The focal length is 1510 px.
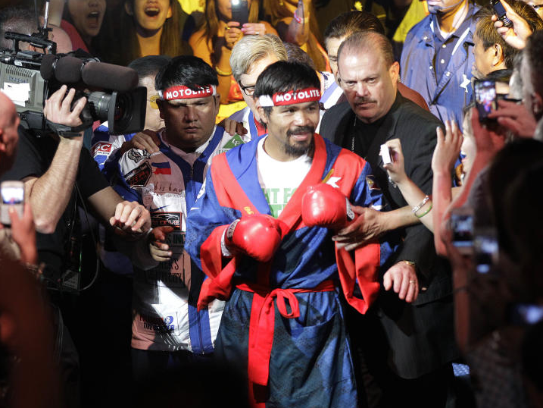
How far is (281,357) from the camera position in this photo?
5519 millimetres

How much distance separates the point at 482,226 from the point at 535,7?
689 cm

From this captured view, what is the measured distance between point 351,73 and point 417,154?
0.58m

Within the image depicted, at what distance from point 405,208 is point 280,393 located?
35.6 inches

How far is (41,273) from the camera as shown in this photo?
4.52 metres

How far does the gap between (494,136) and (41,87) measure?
187cm

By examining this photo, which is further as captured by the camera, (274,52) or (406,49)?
(406,49)

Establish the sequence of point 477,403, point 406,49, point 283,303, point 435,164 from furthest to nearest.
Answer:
point 406,49
point 283,303
point 435,164
point 477,403

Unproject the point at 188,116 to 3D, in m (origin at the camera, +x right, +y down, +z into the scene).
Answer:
(-0.37, -0.39, 6.82)

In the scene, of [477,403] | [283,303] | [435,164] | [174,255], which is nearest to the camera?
[477,403]

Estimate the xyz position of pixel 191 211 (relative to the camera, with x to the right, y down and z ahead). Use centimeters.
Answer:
(-31, 3, 589)

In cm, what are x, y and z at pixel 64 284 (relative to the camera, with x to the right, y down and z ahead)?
(-77, 30, 566)

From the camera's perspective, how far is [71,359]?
5543 millimetres

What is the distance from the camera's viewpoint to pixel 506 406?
3.23m

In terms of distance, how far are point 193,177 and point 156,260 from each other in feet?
1.50

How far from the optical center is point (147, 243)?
6408 millimetres

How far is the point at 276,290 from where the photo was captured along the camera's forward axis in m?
5.59

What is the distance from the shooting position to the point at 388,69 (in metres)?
6.66

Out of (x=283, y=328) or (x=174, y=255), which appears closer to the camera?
(x=283, y=328)

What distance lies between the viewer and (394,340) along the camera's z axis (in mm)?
6068

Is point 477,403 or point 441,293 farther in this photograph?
point 441,293

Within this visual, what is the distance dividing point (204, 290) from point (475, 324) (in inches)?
96.8

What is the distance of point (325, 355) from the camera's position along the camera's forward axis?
219 inches
